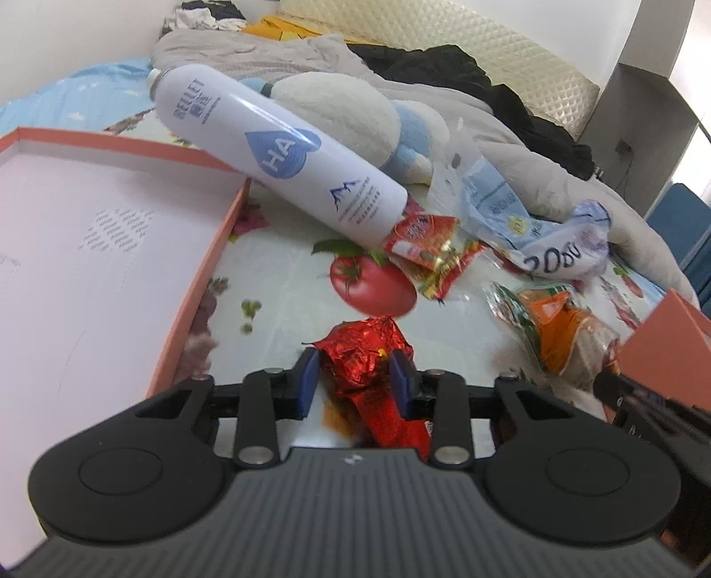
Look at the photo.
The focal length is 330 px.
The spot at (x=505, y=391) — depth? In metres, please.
about 0.088 m
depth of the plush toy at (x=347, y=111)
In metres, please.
about 0.256 m
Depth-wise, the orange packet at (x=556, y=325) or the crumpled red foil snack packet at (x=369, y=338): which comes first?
the crumpled red foil snack packet
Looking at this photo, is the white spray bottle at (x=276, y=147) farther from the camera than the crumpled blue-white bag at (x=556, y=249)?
no
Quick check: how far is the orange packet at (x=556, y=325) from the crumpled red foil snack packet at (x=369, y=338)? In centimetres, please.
about 17.4 cm
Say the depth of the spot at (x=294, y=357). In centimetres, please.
about 17.9 cm
